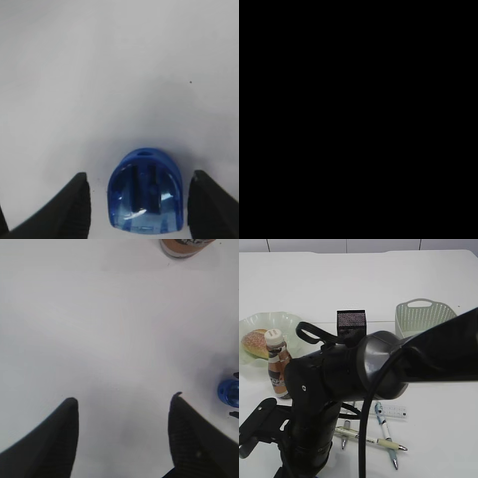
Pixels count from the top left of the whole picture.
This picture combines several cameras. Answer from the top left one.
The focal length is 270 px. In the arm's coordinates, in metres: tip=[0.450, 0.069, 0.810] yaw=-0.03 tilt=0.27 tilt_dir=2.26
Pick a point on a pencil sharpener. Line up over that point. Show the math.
Pencil sharpener: pixel (145, 191)
Going straight down, the gripper lands at: (140, 172)
Error right in the image ~ 0.002 m
Error up in the image ~ -0.010 m
Image right, in the arm's axes = (cos(yaw), sin(yaw)) = (cos(-0.03), sin(-0.03)) = (1.000, -0.030)
Image up, in the arm's axes = (-sin(yaw), cos(yaw)) = (0.030, 1.000)
Move = error right * image right + error up * image up = 0.002 * (1.000, -0.030) + (-0.010) * (0.030, 1.000) = (0.002, -0.010) m
Goal = tip + move = (0.450, 0.069) + (0.002, -0.010) = (0.452, 0.059) m
Length of the move = sqrt(0.002**2 + (-0.010)**2) = 0.010 m
Lined up already (within 0.02 m)? 0.010 < 0.02, so yes
